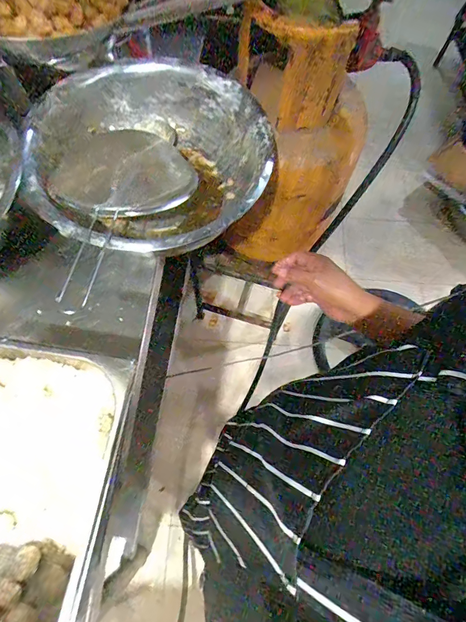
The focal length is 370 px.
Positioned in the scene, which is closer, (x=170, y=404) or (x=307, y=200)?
(x=307, y=200)

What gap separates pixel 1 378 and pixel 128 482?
2.661 ft

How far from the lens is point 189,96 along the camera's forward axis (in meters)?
0.604

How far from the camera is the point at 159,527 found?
1.127 meters

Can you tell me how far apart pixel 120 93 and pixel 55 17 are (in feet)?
0.416

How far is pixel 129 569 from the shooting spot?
961 millimetres

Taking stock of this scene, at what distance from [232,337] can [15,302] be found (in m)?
0.841

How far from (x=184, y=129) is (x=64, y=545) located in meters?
0.631

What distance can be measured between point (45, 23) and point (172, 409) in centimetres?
103.9

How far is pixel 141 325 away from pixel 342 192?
17.95 inches

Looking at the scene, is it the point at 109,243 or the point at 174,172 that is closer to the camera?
the point at 109,243

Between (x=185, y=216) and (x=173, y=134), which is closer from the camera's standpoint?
(x=185, y=216)

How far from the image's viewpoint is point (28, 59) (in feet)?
1.667

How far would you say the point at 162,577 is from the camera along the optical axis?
108.1 centimetres

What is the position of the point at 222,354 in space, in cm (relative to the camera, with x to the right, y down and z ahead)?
(-3.8, 15.5, 131.4)

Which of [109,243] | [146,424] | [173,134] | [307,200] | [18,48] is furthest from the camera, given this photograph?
[146,424]

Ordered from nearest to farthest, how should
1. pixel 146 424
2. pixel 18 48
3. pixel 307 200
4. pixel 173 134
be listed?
pixel 18 48 < pixel 173 134 < pixel 307 200 < pixel 146 424

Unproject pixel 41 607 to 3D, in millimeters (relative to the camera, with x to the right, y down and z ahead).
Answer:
(-203, 315, 391)

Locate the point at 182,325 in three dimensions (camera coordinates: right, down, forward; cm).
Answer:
(-17.6, 5.1, 129.1)

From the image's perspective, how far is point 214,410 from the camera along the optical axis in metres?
1.279

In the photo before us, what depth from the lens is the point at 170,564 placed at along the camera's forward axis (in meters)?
1.103

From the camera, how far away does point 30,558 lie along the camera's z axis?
40.3 centimetres

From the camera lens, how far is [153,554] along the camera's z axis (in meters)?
1.092
